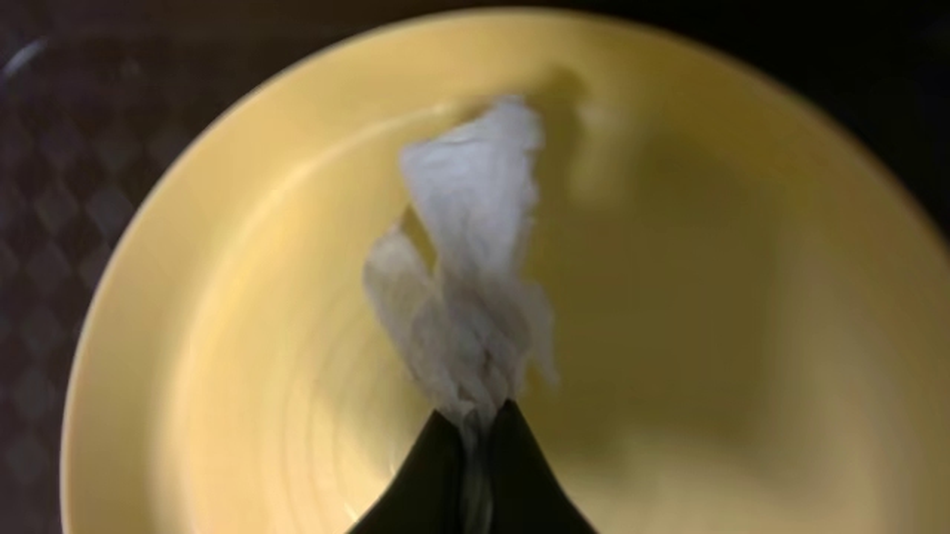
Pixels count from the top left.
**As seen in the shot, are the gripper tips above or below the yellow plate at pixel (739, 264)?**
Below.

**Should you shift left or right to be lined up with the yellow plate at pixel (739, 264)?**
Right.

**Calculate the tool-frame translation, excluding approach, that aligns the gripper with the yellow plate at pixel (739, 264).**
Right 2.4 in and up 1.0 in.

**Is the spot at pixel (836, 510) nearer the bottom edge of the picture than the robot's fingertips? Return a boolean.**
True.

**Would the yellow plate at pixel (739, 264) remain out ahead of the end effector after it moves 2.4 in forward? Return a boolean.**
False

